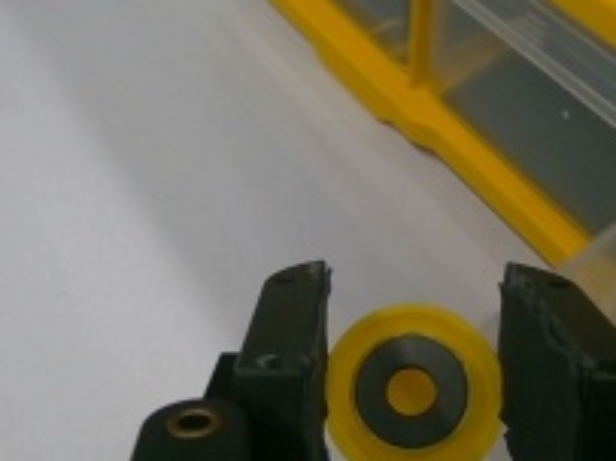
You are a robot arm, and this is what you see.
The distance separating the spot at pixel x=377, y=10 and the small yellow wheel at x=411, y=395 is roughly 23 centimetres.
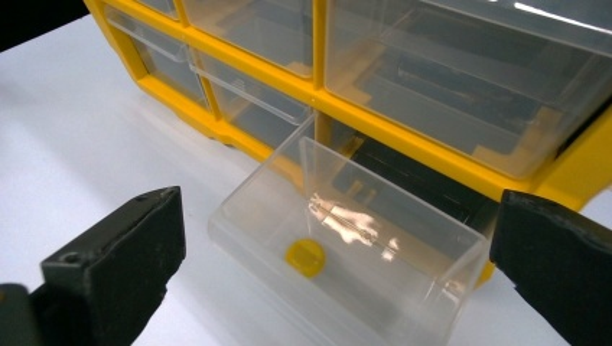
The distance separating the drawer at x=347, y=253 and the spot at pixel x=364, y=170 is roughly 10 centimetres.
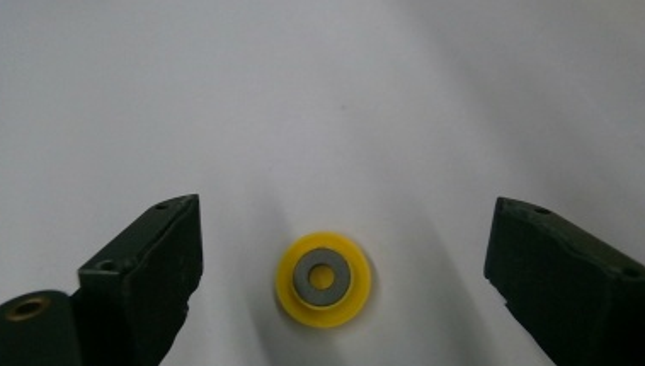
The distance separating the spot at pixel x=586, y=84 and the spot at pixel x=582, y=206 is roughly 5 centimetres.
